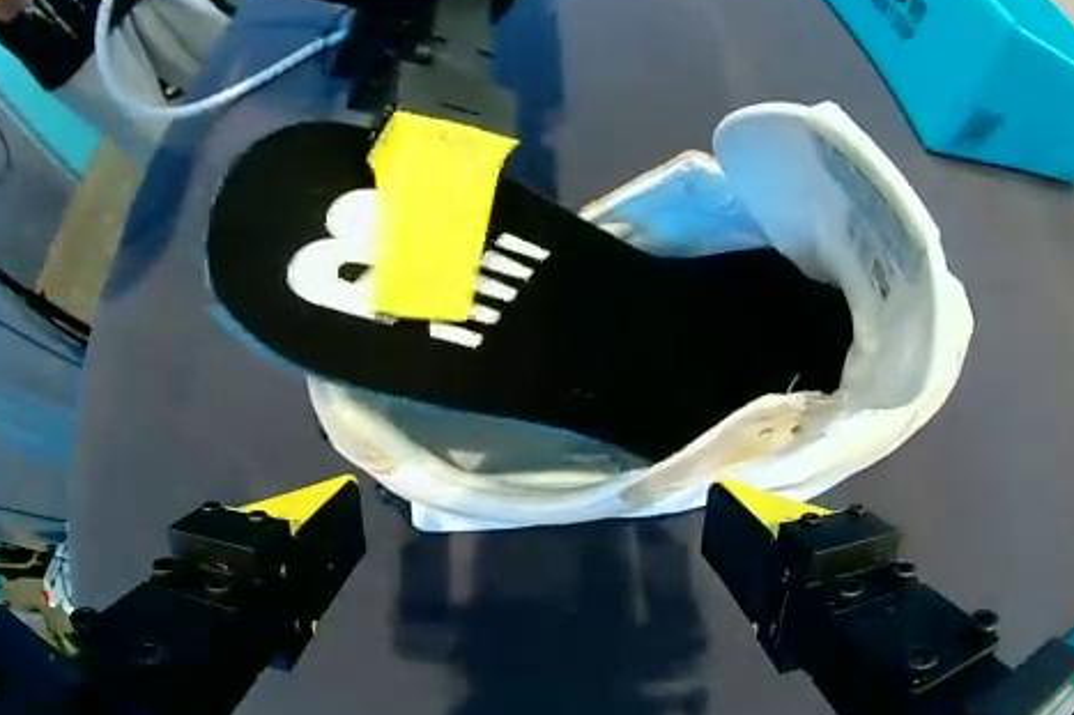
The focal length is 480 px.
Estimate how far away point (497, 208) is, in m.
0.111
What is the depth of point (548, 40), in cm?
32.3
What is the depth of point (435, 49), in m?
0.090
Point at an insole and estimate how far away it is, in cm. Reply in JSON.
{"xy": [286, 244], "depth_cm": 8.5}
